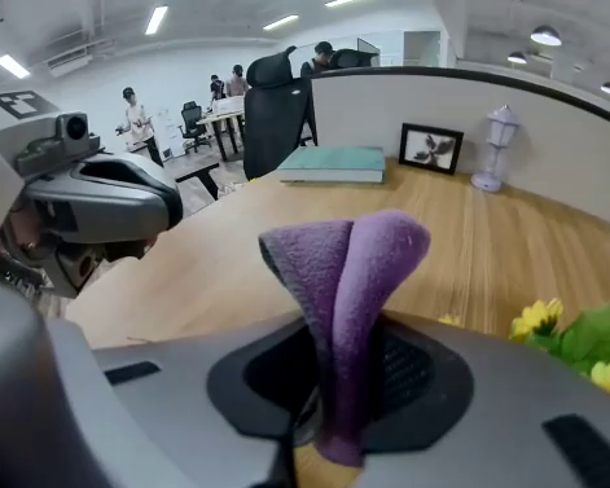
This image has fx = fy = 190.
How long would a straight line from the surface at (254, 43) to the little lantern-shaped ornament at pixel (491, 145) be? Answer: Around 6460 millimetres.
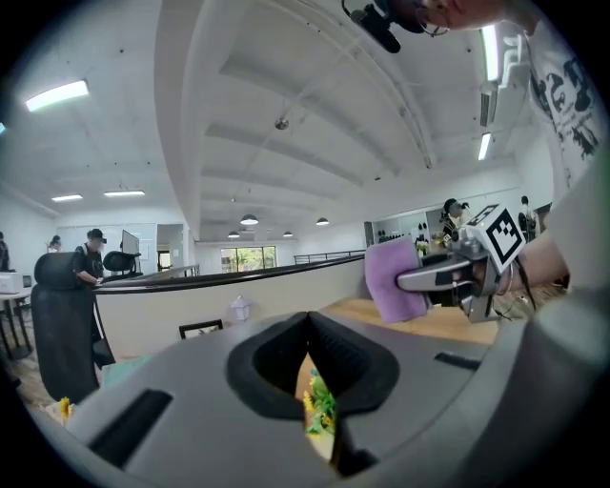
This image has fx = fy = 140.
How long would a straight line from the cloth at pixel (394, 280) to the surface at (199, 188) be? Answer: Around 4957 millimetres.
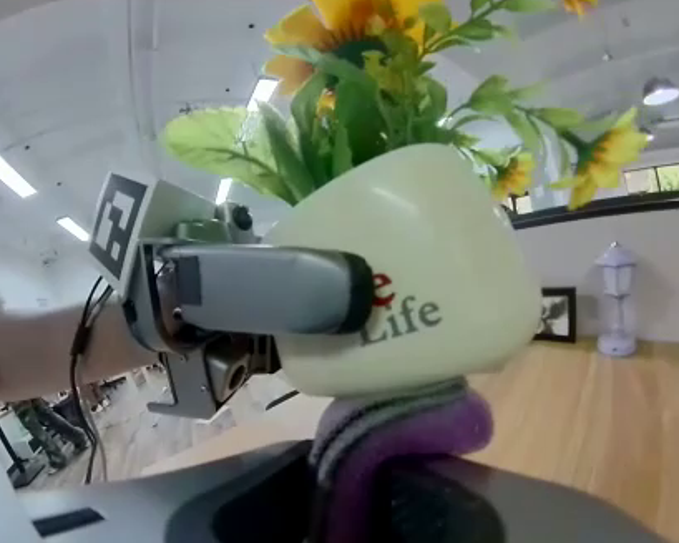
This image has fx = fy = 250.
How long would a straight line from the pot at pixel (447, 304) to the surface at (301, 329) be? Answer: Around 52 millimetres.
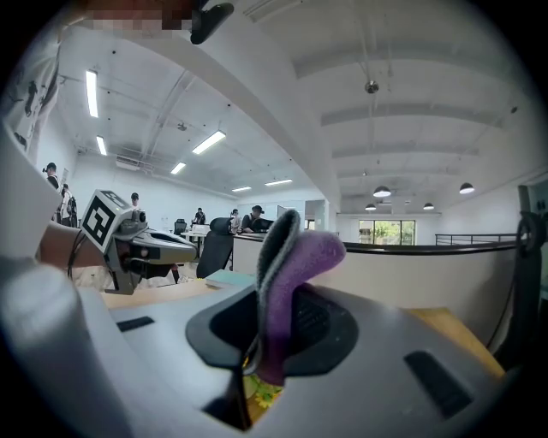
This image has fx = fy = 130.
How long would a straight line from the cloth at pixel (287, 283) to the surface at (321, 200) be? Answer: Around 5211 millimetres.
